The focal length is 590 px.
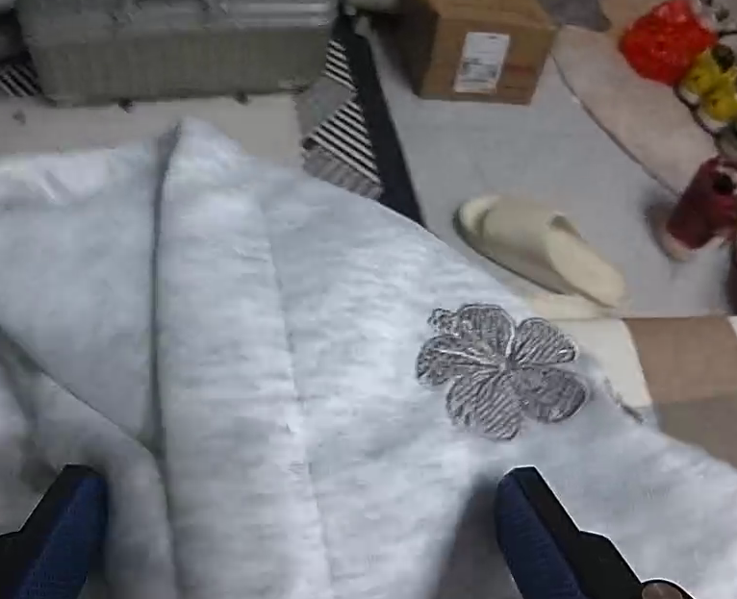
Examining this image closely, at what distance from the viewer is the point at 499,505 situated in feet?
0.37

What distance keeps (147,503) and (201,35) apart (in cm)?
76.6

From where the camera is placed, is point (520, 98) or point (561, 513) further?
point (520, 98)

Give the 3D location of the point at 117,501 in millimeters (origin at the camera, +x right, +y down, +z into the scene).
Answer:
(-48, 40, 104)

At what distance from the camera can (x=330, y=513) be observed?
0.358 ft

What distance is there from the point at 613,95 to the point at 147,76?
0.83 m

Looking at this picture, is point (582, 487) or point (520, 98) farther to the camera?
point (520, 98)

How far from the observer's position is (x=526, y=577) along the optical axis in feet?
0.32

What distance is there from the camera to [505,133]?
901 millimetres

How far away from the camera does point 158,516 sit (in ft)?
0.33

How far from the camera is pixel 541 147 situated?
89.9 cm

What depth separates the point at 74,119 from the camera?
76.7 centimetres

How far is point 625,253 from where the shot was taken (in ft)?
2.64

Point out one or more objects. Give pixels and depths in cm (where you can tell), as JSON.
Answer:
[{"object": "sweatshirt", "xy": [241, 370]}, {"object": "silver suitcase", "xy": [183, 1], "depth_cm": 68.3}, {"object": "cardboard box", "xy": [479, 37], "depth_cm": 84.6}, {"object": "cream slipper", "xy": [539, 243], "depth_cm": 71.8}, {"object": "grey embroidered flower", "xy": [500, 370]}]

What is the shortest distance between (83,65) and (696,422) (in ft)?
2.73

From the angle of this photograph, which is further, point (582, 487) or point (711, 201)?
point (711, 201)

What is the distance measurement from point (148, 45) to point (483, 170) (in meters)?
0.50

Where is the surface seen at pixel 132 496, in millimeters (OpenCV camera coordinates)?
(-45, 38, 103)
